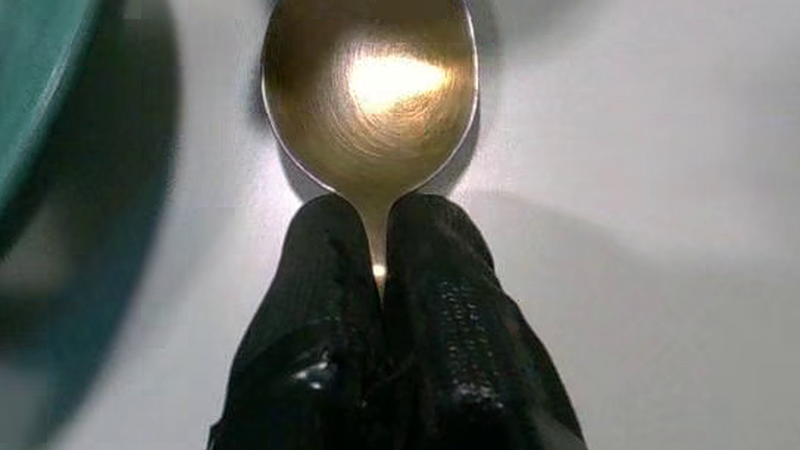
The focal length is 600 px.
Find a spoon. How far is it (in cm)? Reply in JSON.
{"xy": [369, 47], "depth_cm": 11.5}
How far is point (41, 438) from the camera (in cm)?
10.3
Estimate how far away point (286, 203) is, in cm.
11.1
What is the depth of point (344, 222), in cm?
9.6
